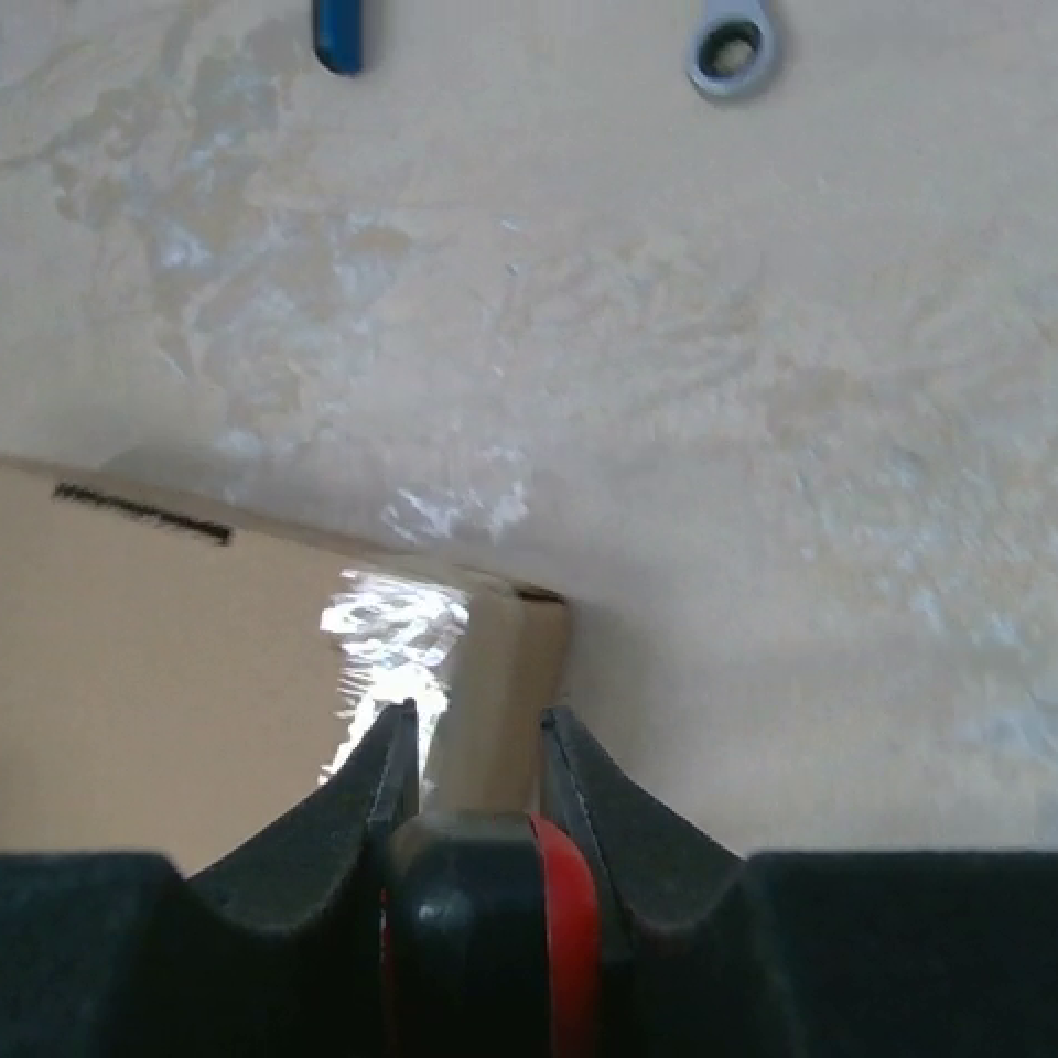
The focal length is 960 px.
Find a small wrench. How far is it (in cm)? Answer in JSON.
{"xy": [735, 42], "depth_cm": 23.8}
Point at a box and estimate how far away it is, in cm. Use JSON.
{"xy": [111, 688], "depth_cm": 24.3}
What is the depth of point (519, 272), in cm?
26.0
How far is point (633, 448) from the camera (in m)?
0.241
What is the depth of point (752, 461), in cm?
22.8
